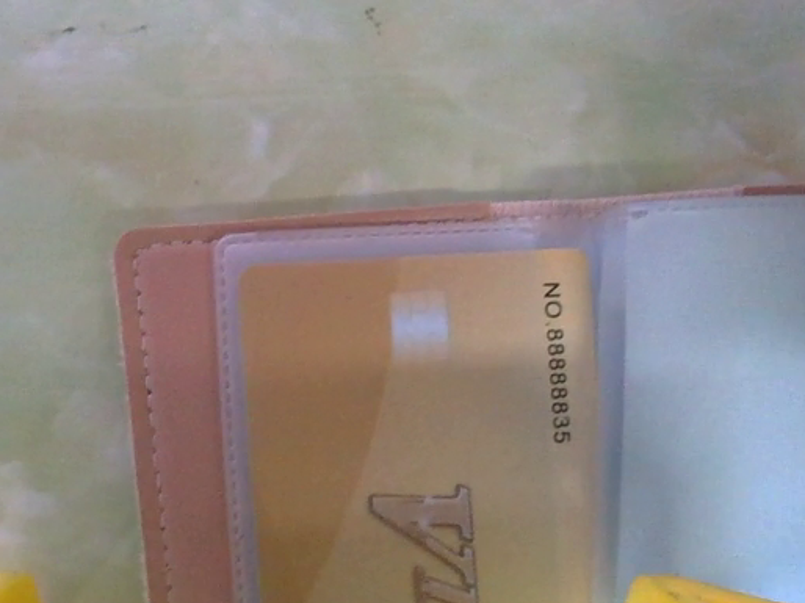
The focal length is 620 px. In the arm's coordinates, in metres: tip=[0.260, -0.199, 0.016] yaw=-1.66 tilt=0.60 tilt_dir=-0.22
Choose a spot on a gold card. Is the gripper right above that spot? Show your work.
Gold card: pixel (422, 387)
Where the gripper would land: (329, 567)
Gap right in the image ≈ 0.015 m
Gap up in the image ≈ 0.027 m
Image right, in the arm's axes = (cos(yaw), sin(yaw)) = (cos(-1.66), sin(-1.66)) = (-0.089, -0.996)
Image up, in the arm's axes = (-sin(yaw), cos(yaw)) = (0.996, -0.089)
Move = gap right × image right + gap up × image up = 0.015 × (-0.089, -0.996) + 0.027 × (0.996, -0.089) = (0.026, -0.017) m
Target = tip + move = (0.260, -0.199) + (0.026, -0.017) = (0.286, -0.216) m
Length of the move = √(0.026² + (-0.017)²) = 0.031 m
Lined up (within 0.02 m)? 0.031 ≥ 0.02, so no
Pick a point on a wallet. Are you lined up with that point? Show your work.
Wallet: pixel (373, 395)
Where the gripper would land: (329, 567)
Gap right in the image ≈ 0.007 m
Gap up in the image ≈ 0.027 m
Image right, in the arm's axes = (cos(yaw), sin(yaw)) = (cos(-1.66), sin(-1.66)) = (-0.089, -0.996)
Image up, in the arm's axes = (-sin(yaw), cos(yaw)) = (0.996, -0.089)
Move = gap right × image right + gap up × image up = 0.007 × (-0.089, -0.996) + 0.027 × (0.996, -0.089) = (0.026, -0.009) m
Target = tip + move = (0.260, -0.199) + (0.026, -0.009) = (0.286, -0.208) m
Length of the move = √(0.026² + (-0.009)²) = 0.028 m
Lined up (within 0.02 m)? 0.028 ≥ 0.02, so no
